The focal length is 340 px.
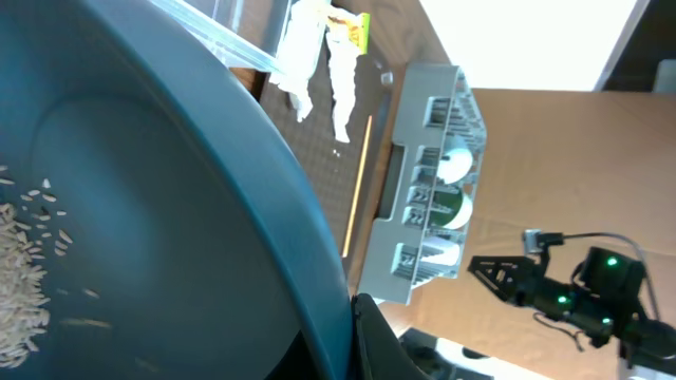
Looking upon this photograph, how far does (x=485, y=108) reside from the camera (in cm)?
109.4

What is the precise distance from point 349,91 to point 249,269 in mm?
415

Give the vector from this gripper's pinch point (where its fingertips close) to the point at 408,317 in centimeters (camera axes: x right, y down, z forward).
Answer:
(21.5, 36.7, 98.8)

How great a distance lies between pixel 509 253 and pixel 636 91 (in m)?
0.553

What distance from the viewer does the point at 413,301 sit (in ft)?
3.644

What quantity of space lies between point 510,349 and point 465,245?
13.52 inches

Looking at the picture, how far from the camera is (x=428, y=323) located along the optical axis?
1169 mm

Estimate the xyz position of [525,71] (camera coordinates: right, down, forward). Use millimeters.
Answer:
(513, -331, 945)

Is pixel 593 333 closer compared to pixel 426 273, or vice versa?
pixel 593 333

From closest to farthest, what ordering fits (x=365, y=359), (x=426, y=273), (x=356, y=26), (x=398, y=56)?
(x=365, y=359) → (x=356, y=26) → (x=398, y=56) → (x=426, y=273)

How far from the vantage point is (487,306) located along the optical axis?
1.083 metres

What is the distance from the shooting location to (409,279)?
0.628 m

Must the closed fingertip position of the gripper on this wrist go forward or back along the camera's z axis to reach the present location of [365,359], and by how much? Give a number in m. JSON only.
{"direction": "back", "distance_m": 0.035}

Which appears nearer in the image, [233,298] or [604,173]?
[233,298]

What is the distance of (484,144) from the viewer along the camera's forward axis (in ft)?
3.447

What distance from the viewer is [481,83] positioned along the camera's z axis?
1066 mm

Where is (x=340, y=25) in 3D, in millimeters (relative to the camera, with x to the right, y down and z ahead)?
(0, -203, 421)

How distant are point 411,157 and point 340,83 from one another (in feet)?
0.814

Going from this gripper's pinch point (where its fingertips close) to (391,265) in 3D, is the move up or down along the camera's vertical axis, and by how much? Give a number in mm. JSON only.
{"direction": "down", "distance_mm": 107}

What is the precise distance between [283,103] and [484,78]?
2.778ft

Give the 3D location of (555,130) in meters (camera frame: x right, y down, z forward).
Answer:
(0.630, -0.177, 1.000)

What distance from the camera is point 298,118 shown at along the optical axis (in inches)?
16.26

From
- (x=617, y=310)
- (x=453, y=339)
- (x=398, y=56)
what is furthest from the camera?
(x=453, y=339)

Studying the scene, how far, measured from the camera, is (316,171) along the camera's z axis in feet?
1.538

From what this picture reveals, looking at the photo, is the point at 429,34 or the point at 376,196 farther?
the point at 429,34

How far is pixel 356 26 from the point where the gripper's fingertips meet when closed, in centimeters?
42.5

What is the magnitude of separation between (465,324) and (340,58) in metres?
0.989
